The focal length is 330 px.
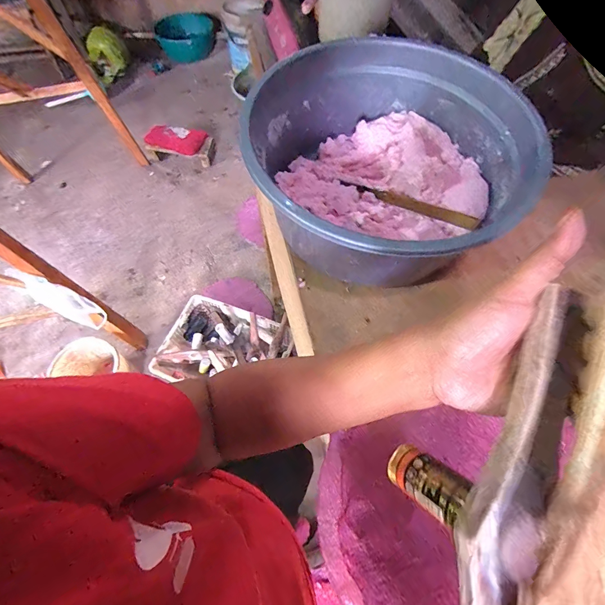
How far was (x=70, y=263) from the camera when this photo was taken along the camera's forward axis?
1.705 m

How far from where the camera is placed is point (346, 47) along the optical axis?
0.519 meters

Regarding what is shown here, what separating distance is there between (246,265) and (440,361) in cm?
151.1

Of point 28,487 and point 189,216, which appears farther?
point 189,216

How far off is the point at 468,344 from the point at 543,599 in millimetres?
120

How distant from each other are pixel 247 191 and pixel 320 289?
59.64 inches

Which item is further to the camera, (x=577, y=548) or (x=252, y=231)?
(x=252, y=231)

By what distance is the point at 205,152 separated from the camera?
1.984 m

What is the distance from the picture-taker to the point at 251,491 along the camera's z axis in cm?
44.0

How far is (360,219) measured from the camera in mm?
419

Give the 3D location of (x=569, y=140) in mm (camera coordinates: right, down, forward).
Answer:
(507, -308, 626)

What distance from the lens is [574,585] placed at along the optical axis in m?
0.139

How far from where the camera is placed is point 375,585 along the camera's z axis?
36.0 cm

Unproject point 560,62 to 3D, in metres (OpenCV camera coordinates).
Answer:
(0.472, -0.438, 0.602)

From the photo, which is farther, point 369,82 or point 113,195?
point 113,195

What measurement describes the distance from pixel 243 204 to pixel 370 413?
1.765m

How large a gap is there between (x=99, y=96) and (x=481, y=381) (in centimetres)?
244.2

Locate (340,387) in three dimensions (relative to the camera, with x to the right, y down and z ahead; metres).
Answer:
(0.029, 0.065, 0.255)

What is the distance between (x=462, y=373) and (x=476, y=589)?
0.369 ft

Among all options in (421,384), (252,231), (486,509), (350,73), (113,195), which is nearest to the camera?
(486,509)

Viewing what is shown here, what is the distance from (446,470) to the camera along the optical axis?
22.7cm

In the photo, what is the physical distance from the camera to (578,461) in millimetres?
153

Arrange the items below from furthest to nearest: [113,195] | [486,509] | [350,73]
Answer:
[113,195], [350,73], [486,509]
